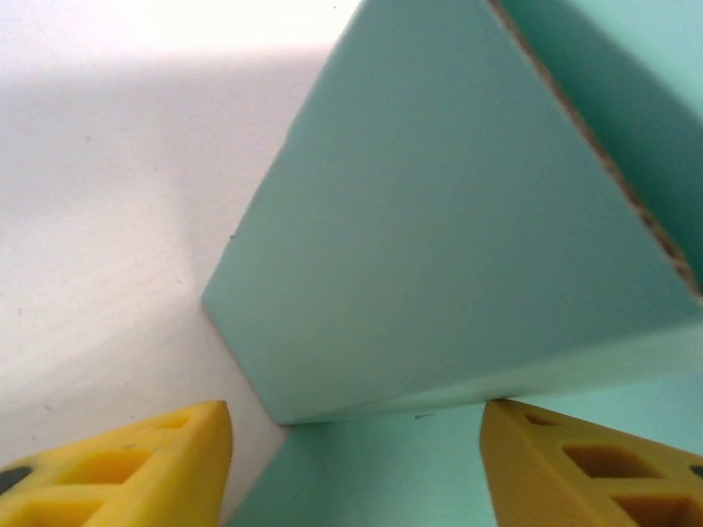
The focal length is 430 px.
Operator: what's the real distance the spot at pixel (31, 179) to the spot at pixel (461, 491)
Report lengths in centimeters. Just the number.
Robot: 14.4
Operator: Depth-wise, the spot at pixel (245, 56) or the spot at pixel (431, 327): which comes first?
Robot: spot at pixel (431, 327)
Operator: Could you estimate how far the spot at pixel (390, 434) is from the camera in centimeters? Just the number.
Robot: 12.2
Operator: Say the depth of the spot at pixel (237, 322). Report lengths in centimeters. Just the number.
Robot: 10.3
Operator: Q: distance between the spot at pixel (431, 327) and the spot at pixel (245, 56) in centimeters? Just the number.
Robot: 14.1
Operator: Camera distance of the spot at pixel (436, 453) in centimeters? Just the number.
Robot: 12.5
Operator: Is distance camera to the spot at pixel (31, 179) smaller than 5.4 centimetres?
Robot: nope
